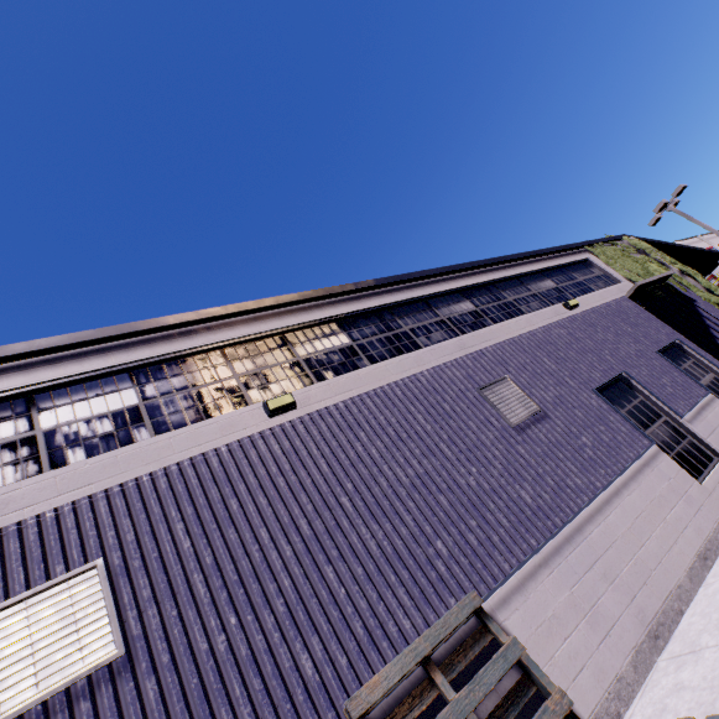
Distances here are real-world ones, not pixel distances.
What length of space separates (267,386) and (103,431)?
2399 millimetres

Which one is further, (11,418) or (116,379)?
(116,379)

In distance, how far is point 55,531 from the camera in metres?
4.45

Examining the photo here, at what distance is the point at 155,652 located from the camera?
12.9 ft

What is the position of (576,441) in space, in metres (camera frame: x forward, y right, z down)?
(7.45, 4.11, 1.55)

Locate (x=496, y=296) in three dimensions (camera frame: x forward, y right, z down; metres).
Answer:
(10.85, 3.79, -1.73)

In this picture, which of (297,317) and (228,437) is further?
(297,317)

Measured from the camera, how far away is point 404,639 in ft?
14.8

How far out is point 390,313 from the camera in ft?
29.8

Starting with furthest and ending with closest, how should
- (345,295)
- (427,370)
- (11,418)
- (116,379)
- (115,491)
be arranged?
(345,295)
(427,370)
(116,379)
(11,418)
(115,491)

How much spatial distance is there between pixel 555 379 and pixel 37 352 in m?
9.46

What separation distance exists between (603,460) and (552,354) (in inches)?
112

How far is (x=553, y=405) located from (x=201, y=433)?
6644 millimetres

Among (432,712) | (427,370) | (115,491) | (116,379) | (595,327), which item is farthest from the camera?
(595,327)

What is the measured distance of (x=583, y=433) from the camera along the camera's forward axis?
7641 mm

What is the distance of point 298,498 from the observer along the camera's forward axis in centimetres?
539

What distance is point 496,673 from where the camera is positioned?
4156mm

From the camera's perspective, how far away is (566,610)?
5.19 meters

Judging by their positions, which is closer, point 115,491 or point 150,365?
point 115,491

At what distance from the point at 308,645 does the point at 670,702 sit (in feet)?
12.8

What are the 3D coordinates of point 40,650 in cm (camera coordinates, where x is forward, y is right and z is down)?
(375, -299, 273)

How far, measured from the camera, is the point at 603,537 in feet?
20.0

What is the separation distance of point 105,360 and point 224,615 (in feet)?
13.6
